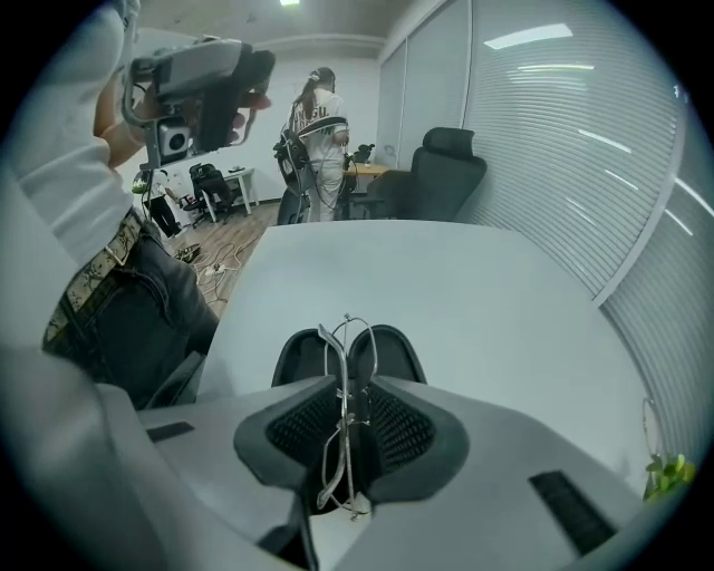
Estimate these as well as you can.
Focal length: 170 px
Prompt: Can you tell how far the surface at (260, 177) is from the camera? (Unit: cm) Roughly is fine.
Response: around 238 centimetres

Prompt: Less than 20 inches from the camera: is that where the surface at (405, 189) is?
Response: nope

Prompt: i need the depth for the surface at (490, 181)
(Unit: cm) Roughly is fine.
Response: around 66 centimetres

